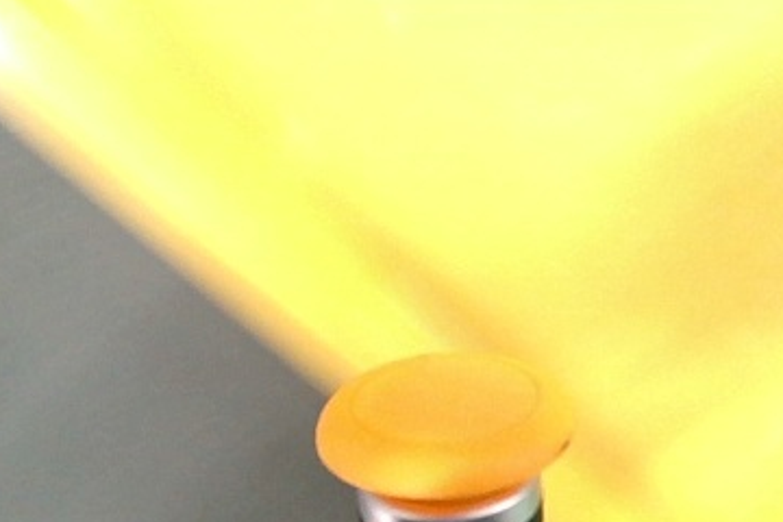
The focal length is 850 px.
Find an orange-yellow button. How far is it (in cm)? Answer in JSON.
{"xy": [451, 425], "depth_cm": 13.1}
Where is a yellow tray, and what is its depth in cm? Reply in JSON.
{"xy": [771, 120], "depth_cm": 25.5}
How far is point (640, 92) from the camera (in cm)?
24.7
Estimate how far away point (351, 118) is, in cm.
24.0
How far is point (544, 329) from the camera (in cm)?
27.3
